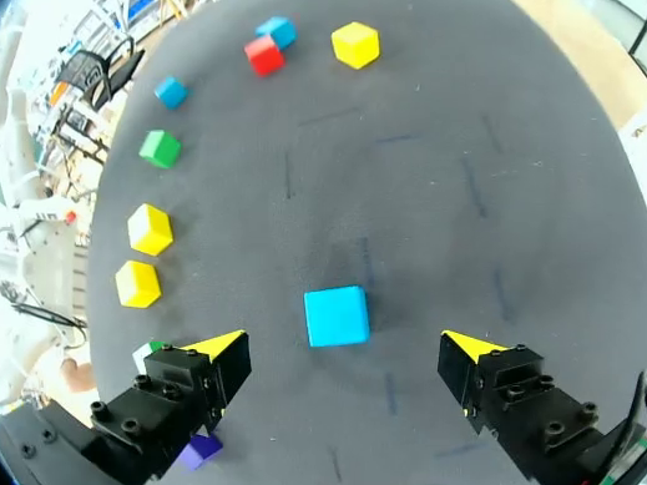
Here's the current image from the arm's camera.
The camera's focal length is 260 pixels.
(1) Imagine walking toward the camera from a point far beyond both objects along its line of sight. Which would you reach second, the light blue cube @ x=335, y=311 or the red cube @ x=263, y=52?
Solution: the light blue cube
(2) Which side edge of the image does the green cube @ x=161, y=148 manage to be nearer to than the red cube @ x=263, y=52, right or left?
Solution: left
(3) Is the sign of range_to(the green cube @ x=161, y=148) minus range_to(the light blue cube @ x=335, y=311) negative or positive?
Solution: positive
